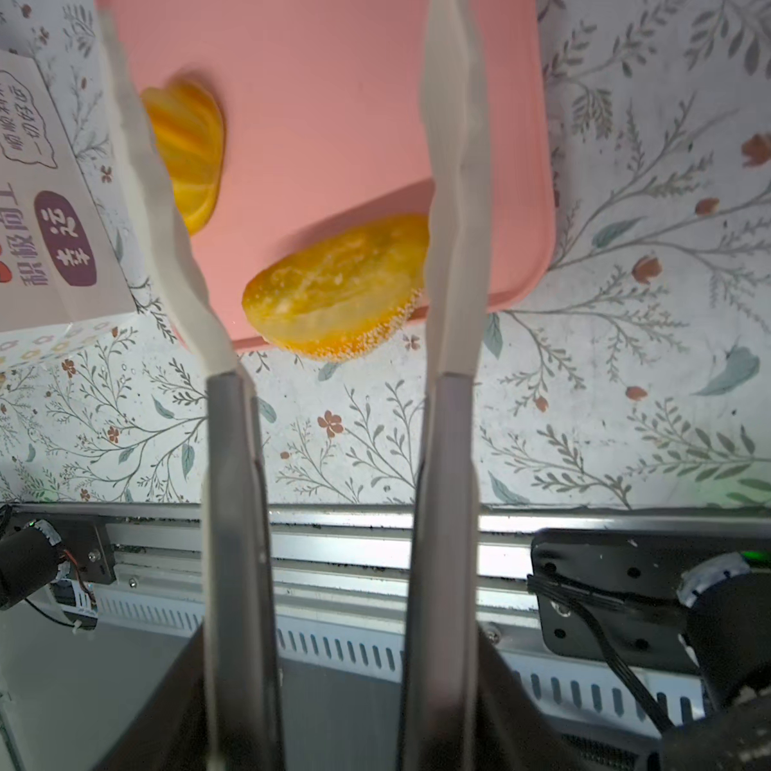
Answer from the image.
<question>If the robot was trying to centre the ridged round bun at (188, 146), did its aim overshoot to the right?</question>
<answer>Yes.</answer>
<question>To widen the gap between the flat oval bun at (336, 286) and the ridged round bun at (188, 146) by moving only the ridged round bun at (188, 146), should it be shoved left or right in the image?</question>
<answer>Left.</answer>
